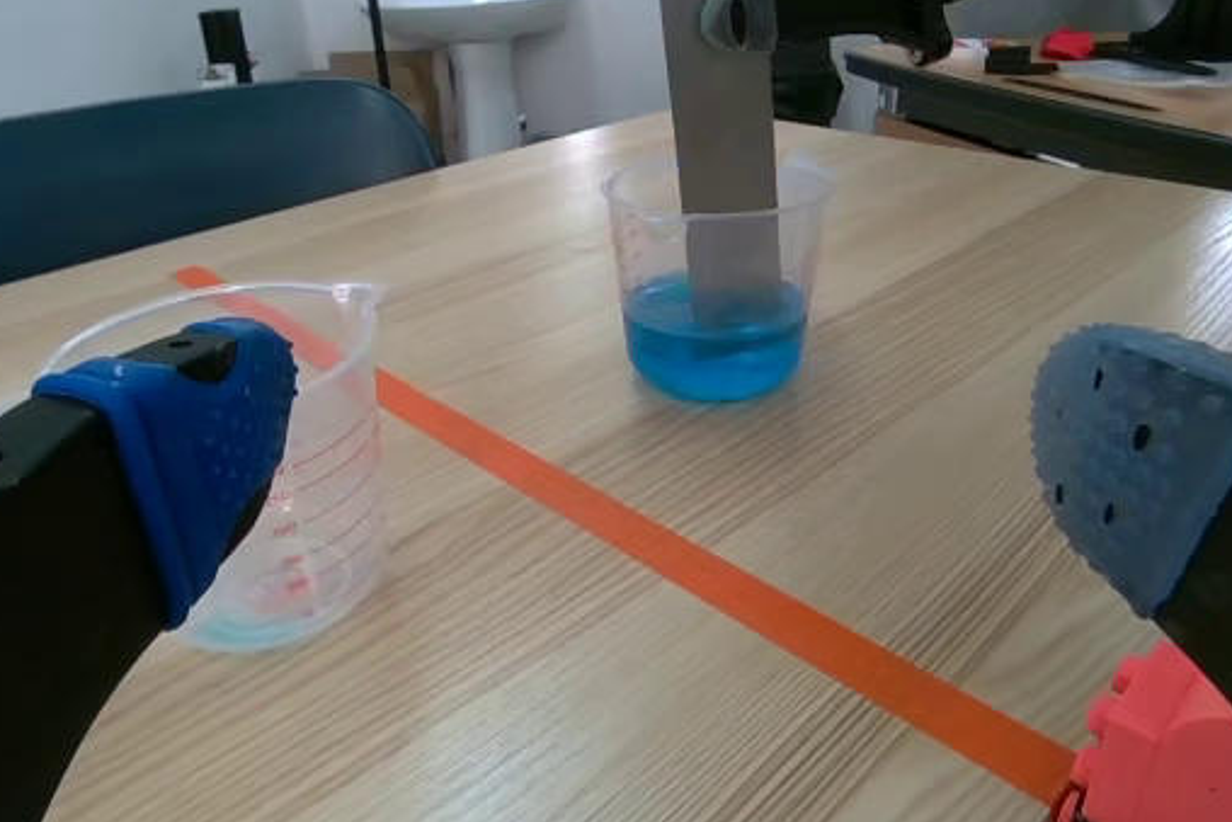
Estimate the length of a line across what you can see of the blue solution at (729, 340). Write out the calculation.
True size: about 7.2 cm
Edge pixels: (627, 332), (801, 347)
Apparent size = sqrt((801 - 627)^2 + (347 - 332)^2) = 175 px
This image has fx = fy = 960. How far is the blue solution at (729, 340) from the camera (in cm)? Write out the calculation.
Depth = focal length * true size / apparent size = 960 * 7.2 / 175 = 39.5 cm
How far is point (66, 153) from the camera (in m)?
0.647
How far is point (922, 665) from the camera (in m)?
0.258
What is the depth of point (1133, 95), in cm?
83.4
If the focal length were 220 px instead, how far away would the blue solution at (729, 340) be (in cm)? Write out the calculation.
Depth = focal length * true size / apparent size = 220 * 7.2 / 175 = 9.1 cm
